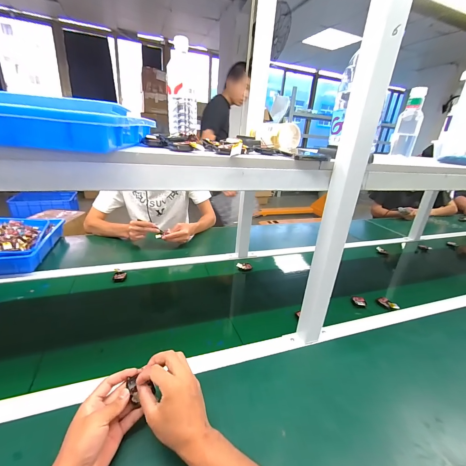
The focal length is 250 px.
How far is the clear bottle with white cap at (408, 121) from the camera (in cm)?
79.0
